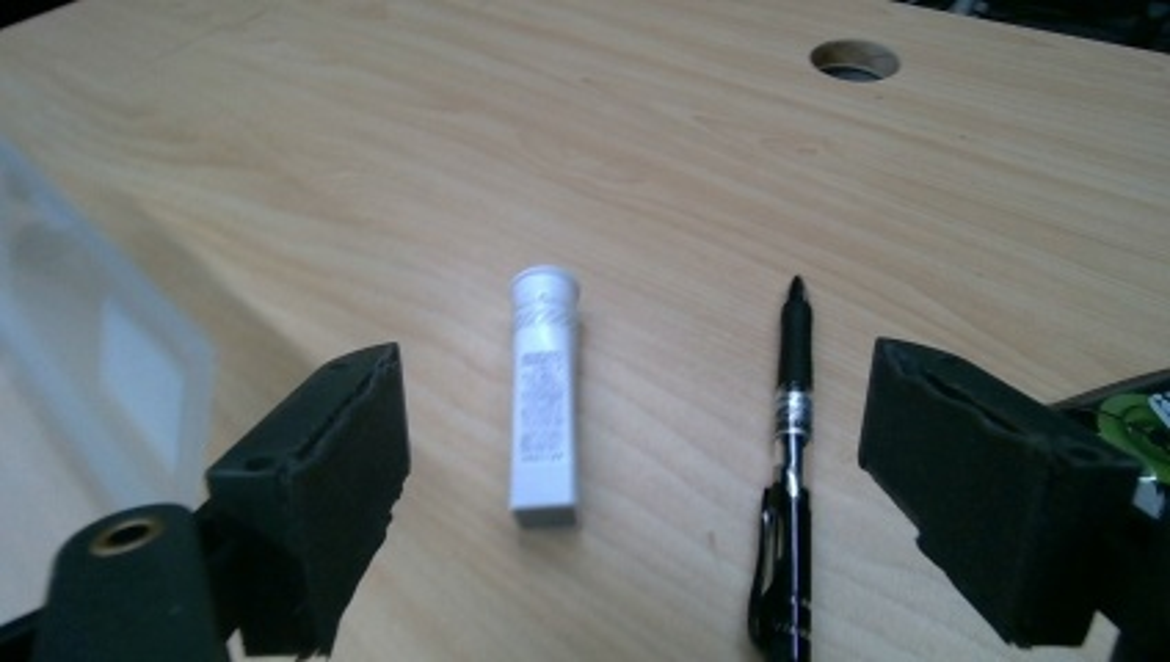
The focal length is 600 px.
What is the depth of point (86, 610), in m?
0.050
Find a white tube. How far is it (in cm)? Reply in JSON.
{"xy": [547, 291], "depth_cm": 21.1}
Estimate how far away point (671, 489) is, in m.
0.189
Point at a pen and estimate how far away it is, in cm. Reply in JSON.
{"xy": [776, 602], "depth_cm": 16.1}
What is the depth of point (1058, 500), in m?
0.061
